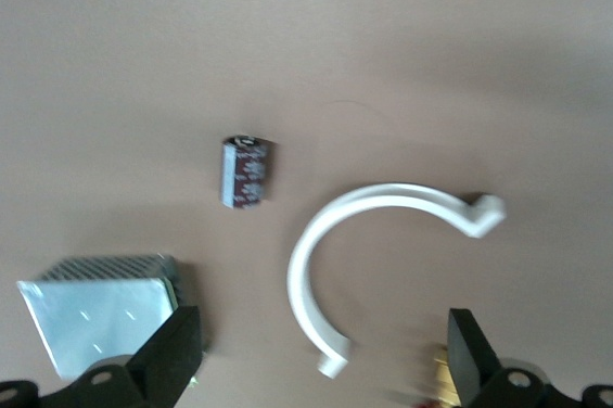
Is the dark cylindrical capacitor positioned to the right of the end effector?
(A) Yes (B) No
(B) No
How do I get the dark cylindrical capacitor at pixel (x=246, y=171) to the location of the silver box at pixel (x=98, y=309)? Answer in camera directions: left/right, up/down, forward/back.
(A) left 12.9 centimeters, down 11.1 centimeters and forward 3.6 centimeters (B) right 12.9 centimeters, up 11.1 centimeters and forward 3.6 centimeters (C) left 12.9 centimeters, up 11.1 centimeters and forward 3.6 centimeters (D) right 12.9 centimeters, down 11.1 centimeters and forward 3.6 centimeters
(A) left 12.9 centimeters, down 11.1 centimeters and forward 3.6 centimeters
